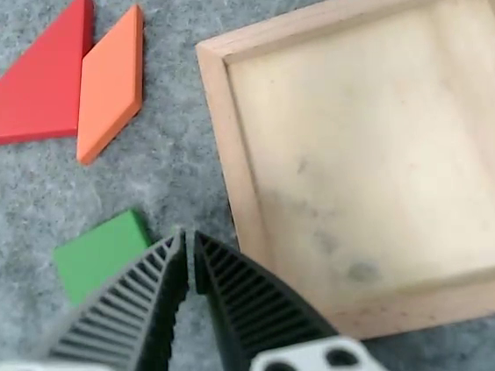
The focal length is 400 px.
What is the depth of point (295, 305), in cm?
9.0
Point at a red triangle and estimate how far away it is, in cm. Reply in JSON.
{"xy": [33, 94], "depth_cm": 17.1}
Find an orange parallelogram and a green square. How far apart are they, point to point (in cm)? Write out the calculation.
Orange parallelogram: pixel (111, 80), depth ≈ 16.3 cm
Green square: pixel (101, 252), depth ≈ 14.6 cm
Offset in the image plane ≈ 6.8 cm
Depth offset = 16.3 - 14.6 = 1.7 cm
Straight-line distance = sqrt(offset in the image plane^2 + depth offset^2) = sqrt(6.8^2 + 1.7^2) = 7.0 cm
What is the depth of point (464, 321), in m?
0.130
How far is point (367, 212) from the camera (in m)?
0.140
